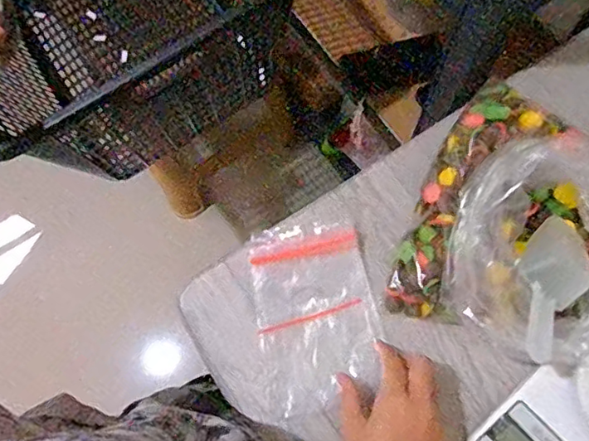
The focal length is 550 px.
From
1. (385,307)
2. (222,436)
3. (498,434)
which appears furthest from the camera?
(385,307)

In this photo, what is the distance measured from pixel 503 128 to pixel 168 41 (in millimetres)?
710

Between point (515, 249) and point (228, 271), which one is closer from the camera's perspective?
point (515, 249)

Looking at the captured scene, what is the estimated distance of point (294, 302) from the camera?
50.1 cm

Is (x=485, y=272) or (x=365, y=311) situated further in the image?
(x=365, y=311)

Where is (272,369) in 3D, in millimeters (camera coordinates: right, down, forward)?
(-19, 132, 489)

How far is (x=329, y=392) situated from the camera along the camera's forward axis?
48.0 centimetres

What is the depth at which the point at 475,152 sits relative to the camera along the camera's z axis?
0.478 metres

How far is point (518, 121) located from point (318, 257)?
0.212 metres

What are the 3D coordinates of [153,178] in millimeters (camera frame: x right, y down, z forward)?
(-311, -92, 1218)

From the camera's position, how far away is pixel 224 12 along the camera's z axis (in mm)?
1030

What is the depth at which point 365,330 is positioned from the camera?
1.612 ft

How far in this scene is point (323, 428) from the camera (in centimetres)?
46.9

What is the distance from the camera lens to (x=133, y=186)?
1175mm

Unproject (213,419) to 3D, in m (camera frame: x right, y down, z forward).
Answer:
(-0.060, 0.148, 0.410)

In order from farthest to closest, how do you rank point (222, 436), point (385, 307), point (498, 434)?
point (385, 307)
point (498, 434)
point (222, 436)

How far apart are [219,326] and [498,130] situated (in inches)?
11.88

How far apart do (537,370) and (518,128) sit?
20.5 cm

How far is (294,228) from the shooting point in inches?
20.57

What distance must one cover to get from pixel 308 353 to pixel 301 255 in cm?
8.8

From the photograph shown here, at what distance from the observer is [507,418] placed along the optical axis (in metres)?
0.455

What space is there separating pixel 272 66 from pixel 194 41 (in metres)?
0.158

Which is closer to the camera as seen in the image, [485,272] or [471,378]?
[485,272]
